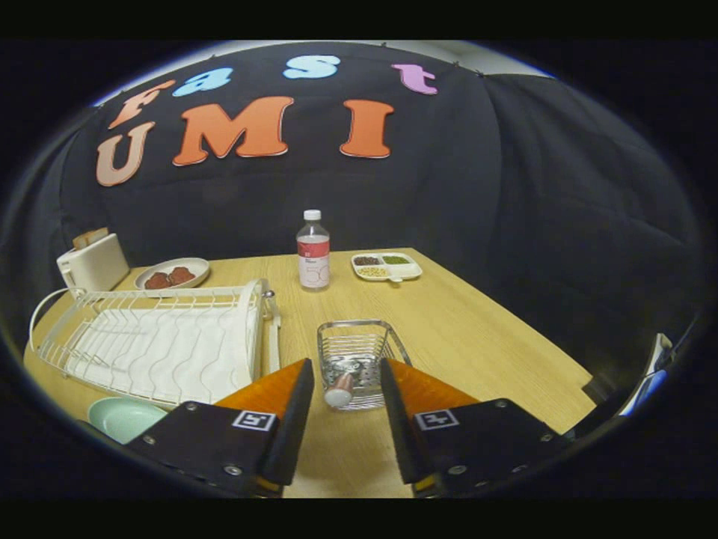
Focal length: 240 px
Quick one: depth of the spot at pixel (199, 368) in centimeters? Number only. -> 24.7
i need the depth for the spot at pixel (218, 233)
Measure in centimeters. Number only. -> 63.6
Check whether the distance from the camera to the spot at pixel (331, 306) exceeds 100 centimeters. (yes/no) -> No.
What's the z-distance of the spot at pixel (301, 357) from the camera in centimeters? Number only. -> 30.1
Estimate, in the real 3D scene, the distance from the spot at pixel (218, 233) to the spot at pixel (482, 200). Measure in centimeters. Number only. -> 88.6
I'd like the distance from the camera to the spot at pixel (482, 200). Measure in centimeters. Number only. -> 77.6
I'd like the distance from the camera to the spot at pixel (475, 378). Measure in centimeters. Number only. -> 26.7
